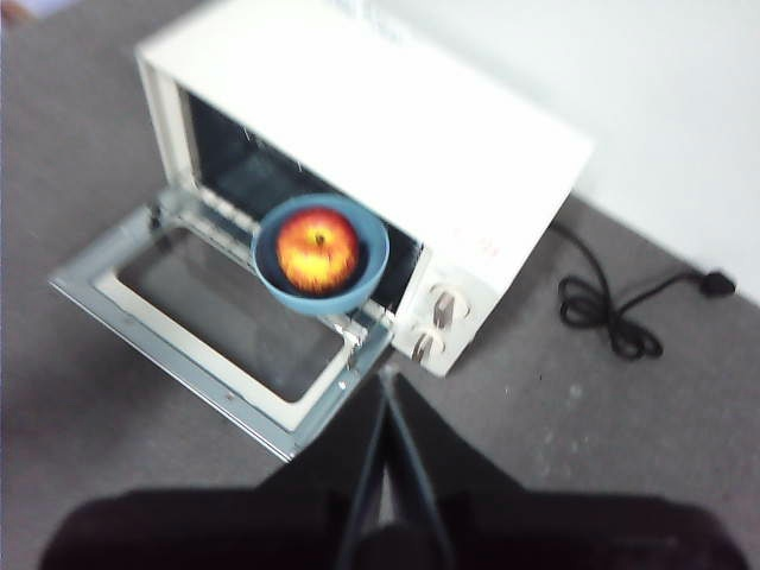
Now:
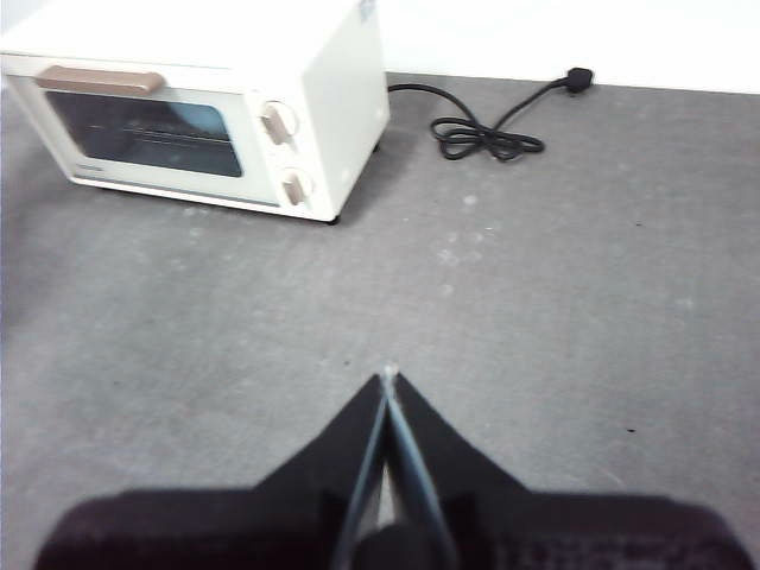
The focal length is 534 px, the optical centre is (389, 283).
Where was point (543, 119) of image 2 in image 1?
[670, 311]
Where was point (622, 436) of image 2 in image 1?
out of view
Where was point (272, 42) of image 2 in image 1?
[482, 229]
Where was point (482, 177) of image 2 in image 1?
[593, 365]
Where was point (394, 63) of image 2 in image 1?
hidden
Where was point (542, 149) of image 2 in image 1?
[660, 352]
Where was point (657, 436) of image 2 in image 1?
out of view
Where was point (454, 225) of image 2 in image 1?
[553, 418]
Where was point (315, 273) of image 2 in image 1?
hidden
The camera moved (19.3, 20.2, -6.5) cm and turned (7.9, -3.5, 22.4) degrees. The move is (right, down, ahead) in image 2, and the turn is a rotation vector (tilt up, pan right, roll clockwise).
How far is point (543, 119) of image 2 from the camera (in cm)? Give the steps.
Same point in image 1: (670, 311)
Lens distortion: small
With the camera's turn undone = (670, 311) rotated by (-7.9, 3.5, -22.4) degrees = (717, 265)
Disparity in x = 717 - 543 = 174 px
Pixels from centre = 717 - 389 = 328 px
Depth = (focal length · move right - pixels from centre · move ahead) / disparity = (534 · 19.3 - 328 · (-6.5)) / 174 = (10306.2 - (-2132)) / 174 = 12438.2 / 174 = 71.5 cm
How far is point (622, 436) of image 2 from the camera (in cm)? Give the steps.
Same point in image 1: out of view, so can't triangulate
Depth ≈ 43.2 cm
